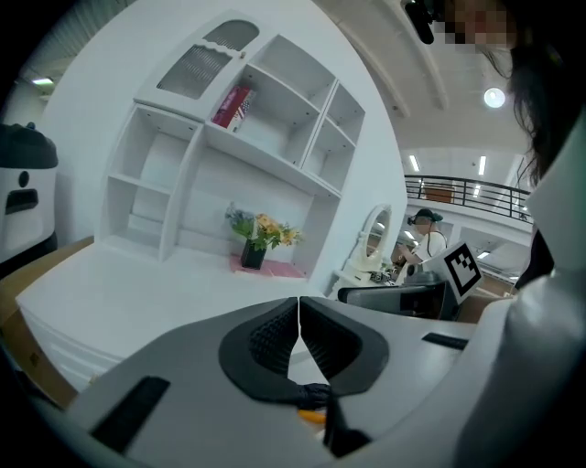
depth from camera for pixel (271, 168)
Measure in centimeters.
64.2 centimetres
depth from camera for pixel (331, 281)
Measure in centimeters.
128.6 centimetres
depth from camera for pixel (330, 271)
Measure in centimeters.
122.4 centimetres
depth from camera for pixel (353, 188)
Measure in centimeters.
111.2 centimetres
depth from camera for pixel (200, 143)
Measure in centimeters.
39.9 centimetres
